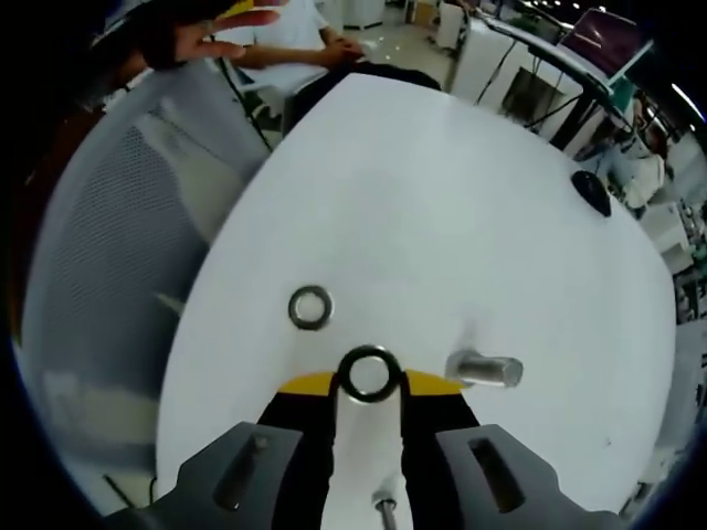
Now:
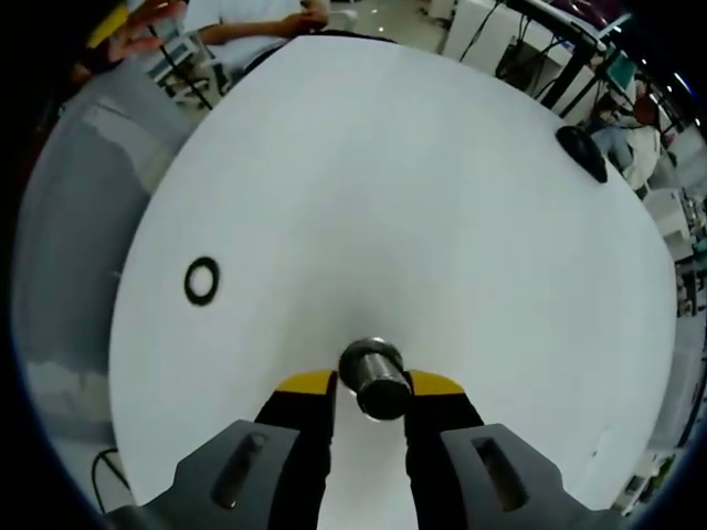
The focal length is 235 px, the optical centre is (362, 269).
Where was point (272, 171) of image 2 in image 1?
[373, 213]
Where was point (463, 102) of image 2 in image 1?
[504, 157]
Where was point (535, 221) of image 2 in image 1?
[559, 257]
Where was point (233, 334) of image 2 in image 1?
hidden
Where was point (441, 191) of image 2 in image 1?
[500, 238]
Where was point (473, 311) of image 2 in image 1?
[524, 325]
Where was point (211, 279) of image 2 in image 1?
[325, 306]
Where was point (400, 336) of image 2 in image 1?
[482, 345]
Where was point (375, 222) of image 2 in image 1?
[460, 262]
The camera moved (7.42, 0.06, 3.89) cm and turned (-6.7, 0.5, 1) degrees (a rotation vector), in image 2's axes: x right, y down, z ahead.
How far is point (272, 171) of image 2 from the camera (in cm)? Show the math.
Match in image 1: (373, 213)
Lens distortion: too large to triangulate
Estimated depth ≈ 15.6 cm
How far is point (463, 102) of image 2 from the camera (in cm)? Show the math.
Match in image 1: (504, 157)
Lens distortion: too large to triangulate
Estimated depth ≈ 18.6 cm
